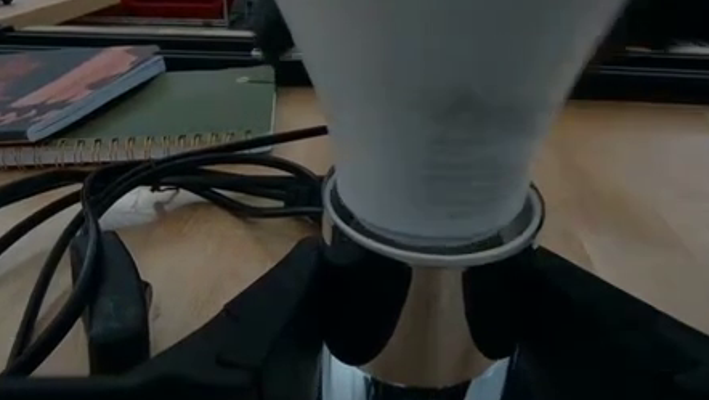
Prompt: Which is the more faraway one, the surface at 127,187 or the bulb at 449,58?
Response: surface at 127,187

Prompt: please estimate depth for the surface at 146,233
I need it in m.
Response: 0.215

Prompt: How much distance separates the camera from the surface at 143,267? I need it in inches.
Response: 7.8

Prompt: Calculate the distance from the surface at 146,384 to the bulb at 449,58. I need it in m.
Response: 0.043

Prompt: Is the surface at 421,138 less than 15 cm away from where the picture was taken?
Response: Yes

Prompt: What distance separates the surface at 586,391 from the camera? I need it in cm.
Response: 7.6

